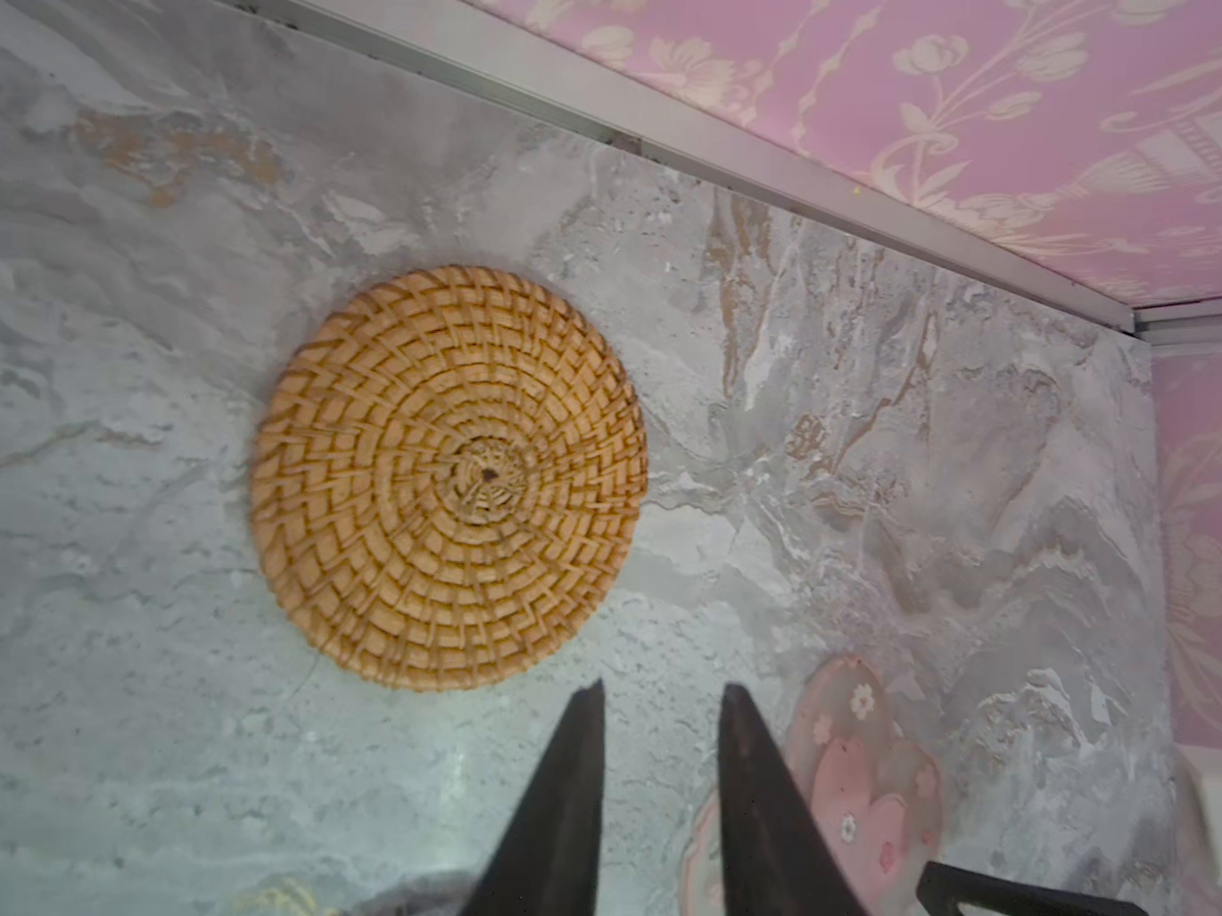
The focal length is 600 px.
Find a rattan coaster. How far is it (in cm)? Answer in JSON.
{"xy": [452, 437], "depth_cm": 16.6}
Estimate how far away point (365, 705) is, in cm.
15.3
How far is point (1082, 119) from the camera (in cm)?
24.9
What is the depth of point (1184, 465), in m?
0.535
